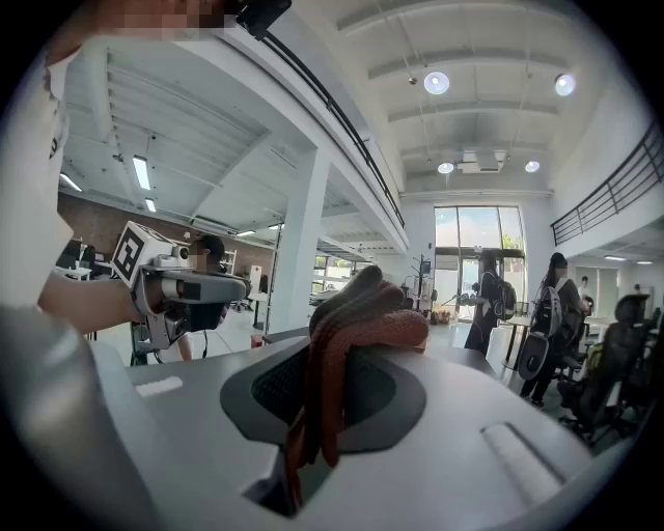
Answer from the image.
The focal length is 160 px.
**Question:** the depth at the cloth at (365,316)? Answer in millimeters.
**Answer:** 82 mm.

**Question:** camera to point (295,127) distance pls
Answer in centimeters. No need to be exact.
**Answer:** 113 cm.

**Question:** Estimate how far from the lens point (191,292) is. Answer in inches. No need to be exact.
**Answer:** 6 in.

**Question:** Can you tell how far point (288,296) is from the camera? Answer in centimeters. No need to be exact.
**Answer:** 123 cm.

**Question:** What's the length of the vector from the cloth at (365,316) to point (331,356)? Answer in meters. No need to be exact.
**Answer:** 0.03 m.

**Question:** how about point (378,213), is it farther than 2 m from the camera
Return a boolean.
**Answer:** True

